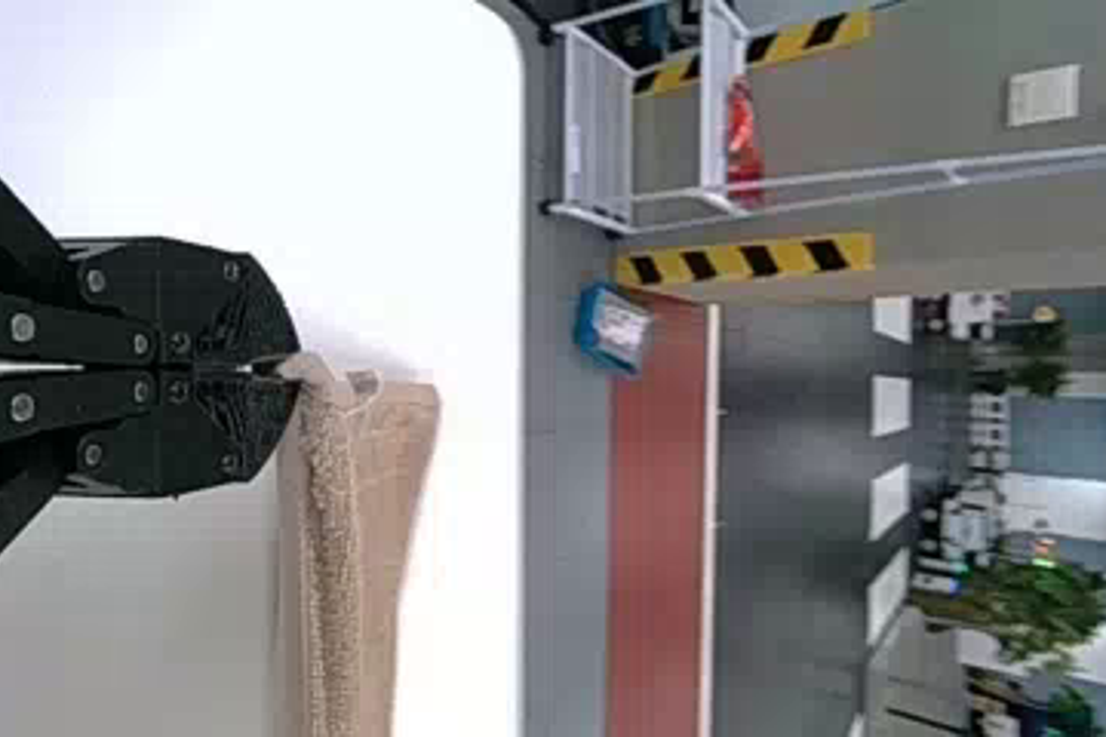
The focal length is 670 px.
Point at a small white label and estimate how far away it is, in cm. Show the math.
Location: (1043, 90)
Edges: (1041, 72), (1048, 121)
Apparent size = sqrt((1048 - 1041)**2 + (121 - 72)**2) = 49 px
True size ~ 11.9 cm
Depth = focal length * true size / apparent size = 670 * 11.9 / 49 = 162.7 cm
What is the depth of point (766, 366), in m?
3.60
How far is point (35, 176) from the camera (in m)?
0.30
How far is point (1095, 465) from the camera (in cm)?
1073.7
